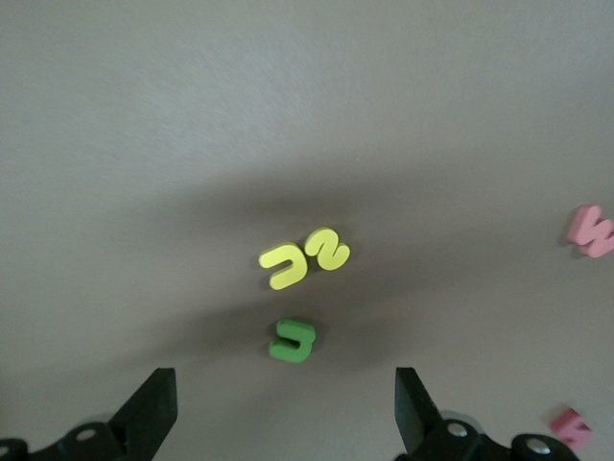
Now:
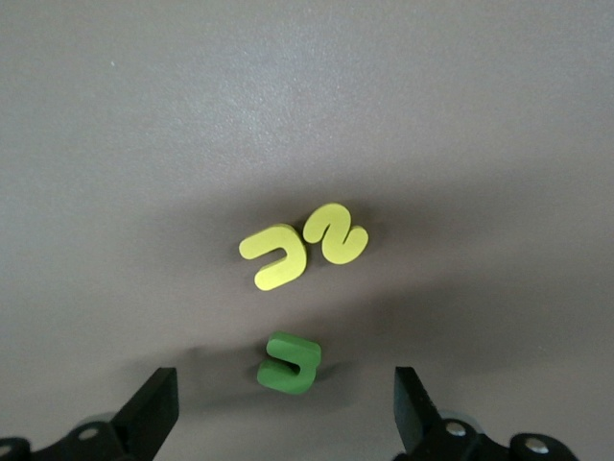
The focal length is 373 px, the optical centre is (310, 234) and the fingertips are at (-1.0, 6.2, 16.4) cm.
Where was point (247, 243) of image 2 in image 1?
[265, 257]
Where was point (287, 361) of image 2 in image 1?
[291, 338]
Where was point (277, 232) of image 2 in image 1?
[287, 249]
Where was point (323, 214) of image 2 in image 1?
[319, 236]
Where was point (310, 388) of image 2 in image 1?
[308, 357]
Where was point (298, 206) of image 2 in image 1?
[300, 228]
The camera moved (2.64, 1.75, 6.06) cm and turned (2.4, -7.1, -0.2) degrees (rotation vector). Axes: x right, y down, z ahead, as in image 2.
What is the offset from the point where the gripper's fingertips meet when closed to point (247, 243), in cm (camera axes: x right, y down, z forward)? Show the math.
Same point in image 1: (265, 257)
Lens distortion: small
Without the rotation = (265, 257) rotated by (-2.4, 7.1, 0.2) degrees = (311, 272)
Parallax in x = 311 - 247 = 64 px
Pixels from centre = 311 - 310 = 1 px
Depth = (focal length · move right - pixels from centre · move ahead) / parallax = (373 · 2.64 - 1 · 6.06) / 64 = (984.72 - 6.06) / 64 = 978.66 / 64 = 15.3 cm
Right of the camera = (x - centre x) · depth / focal length = (247 - 310) · 15.3 / 373 = -2.6 cm
Down from the camera = (y - centre y) · depth / focal length = (243 - 234) · 15.3 / 373 = 0.4 cm
Offset = (right, down, depth) - fingertips = (-2.6, 0.4, 15.3) - (-1.0, 6.2, 16.4) = (-1.6, -5.8, -1.1) cm
Is that point where the fingertips would close? no
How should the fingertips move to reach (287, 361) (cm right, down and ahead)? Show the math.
Same point in image 1: (291, 338)
Lens distortion: small
Without the rotation = (291, 338) rotated by (-2.4, 7.1, 0.2) degrees = (337, 355)
Parallax in x = 337 - 287 = 50 px
Pixels from centre = 337 - 310 = 27 px
Depth = (focal length · move right - pixels from centre · move ahead) / parallax = (373 · 2.64 - 27 · 6.06) / 50 = (984.72 - 163.62) / 50 = 821.1 / 50 = 16.4 cm
Right of the camera = (x - centre x) · depth / focal length = (287 - 310) · 16.4 / 373 = -1.0 cm
Down from the camera = (y - centre y) · depth / focal length = (361 - 234) · 16.4 / 373 = 5.6 cm
Offset = (right, down, depth) - fingertips = (-1.0, 5.6, 16.4) - (-1.0, 6.2, 16.4) = (0.0, -0.6, 0.0) cm
Is that point where the fingertips would close? yes
